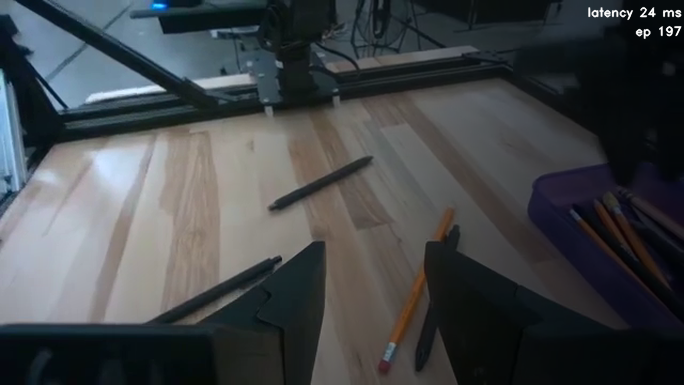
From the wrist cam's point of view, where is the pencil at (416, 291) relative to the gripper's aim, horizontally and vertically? About 4.7 centimetres right and 11.5 centimetres down.
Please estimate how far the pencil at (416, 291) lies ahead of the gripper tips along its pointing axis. About 13.9 centimetres, forward only.
